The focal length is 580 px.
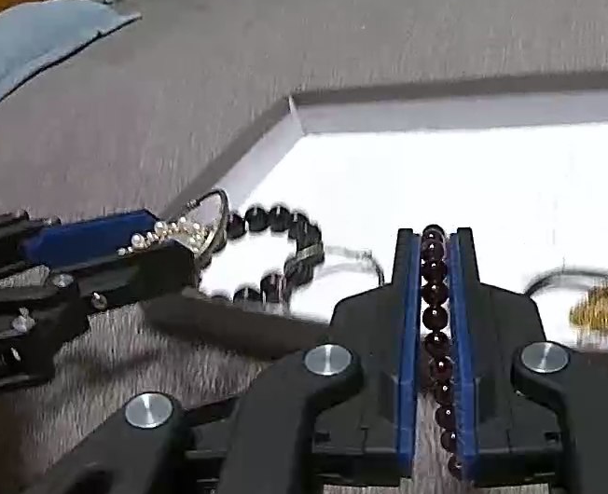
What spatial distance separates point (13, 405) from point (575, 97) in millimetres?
359

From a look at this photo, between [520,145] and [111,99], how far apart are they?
48.0 cm

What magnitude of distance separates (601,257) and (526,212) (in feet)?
0.170

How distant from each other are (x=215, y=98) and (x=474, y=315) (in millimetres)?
472

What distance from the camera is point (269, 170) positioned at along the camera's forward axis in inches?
15.27

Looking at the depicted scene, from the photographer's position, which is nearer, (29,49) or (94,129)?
(94,129)

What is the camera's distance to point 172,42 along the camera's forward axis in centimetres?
72.6

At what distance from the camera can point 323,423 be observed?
7.8cm

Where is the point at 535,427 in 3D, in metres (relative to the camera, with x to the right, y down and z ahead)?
(0.029, 0.026, 0.071)

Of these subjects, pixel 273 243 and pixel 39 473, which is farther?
pixel 273 243

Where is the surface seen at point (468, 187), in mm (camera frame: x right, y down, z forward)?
(88, -31, 300)

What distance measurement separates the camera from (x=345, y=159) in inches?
14.51

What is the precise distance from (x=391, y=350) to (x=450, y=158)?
258 mm

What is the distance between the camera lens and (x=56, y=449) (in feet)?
0.799

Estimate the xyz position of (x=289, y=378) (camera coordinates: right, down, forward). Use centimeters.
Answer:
(-0.3, 1.9, 8.3)

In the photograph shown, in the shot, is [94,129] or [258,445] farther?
[94,129]

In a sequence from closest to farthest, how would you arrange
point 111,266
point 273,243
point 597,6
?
point 111,266
point 273,243
point 597,6

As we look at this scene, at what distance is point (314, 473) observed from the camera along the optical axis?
71 millimetres

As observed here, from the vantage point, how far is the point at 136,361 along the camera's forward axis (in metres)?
0.283

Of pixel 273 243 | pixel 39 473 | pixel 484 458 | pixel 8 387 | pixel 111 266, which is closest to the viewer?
pixel 484 458

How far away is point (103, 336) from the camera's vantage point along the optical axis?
306 mm

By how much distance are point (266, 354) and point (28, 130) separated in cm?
53.0

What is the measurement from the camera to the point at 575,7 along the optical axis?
0.441 meters
